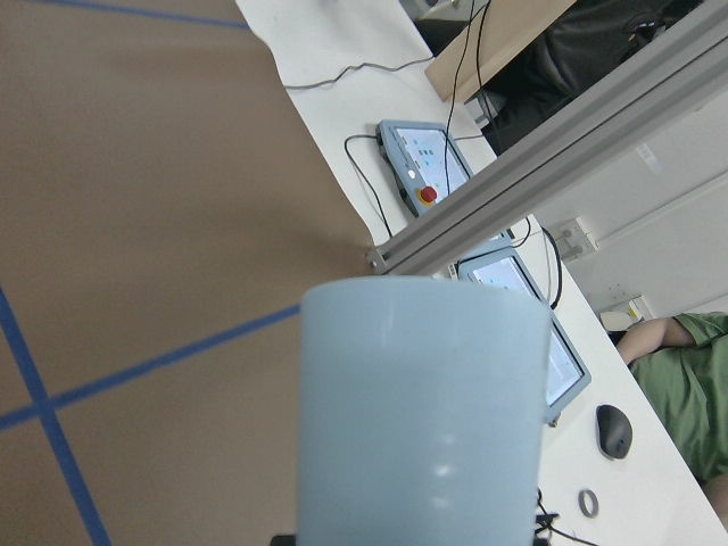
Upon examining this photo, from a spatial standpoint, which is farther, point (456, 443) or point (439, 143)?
point (439, 143)

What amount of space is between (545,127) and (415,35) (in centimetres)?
95.8

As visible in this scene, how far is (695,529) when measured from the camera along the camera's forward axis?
1.050m

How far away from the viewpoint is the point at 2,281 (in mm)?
387

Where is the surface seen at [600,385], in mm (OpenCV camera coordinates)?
(477, 232, 1070)

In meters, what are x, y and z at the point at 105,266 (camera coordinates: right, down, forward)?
(-0.218, -0.004, 0.440)

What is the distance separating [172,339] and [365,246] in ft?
0.918

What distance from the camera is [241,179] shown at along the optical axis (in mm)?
581

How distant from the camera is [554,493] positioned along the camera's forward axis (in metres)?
0.829

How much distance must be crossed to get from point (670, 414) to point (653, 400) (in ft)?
0.164

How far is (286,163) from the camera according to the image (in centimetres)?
63.8

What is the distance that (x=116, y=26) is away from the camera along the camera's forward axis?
1.876ft

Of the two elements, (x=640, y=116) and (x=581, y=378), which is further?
(x=581, y=378)

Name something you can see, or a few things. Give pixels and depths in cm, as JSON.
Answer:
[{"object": "cup", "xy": [422, 408], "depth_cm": 10.2}]

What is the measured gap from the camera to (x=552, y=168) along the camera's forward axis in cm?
47.7

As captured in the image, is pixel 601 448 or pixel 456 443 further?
pixel 601 448

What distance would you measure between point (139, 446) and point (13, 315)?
0.132m

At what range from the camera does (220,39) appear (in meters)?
0.669
